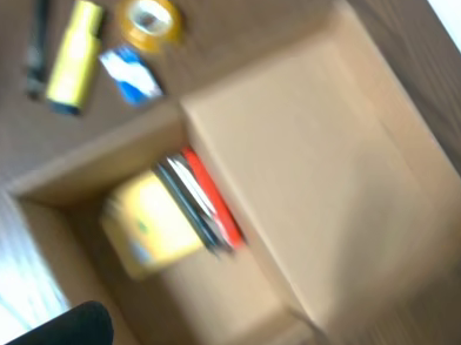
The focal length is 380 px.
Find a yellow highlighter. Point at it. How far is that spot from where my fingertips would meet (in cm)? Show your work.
Where the fingertips would meet: pixel (286, 331), depth ≈ 9.5 cm
Yellow highlighter: pixel (74, 60), depth ≈ 36.5 cm
Ahead = object depth - fingertip depth = 36.5 - 9.5 = 27.0 cm
Right of the fingertips ≈ -20.4 cm
Down from the fingertips ≈ -16.2 cm
Total distance = √(ahead² + right² + down²) = √(27.0² + (-20.4)² + (-16.2)²) = 37.5 cm
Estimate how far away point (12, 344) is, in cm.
7.2
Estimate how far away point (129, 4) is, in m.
0.40
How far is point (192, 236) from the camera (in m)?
0.35
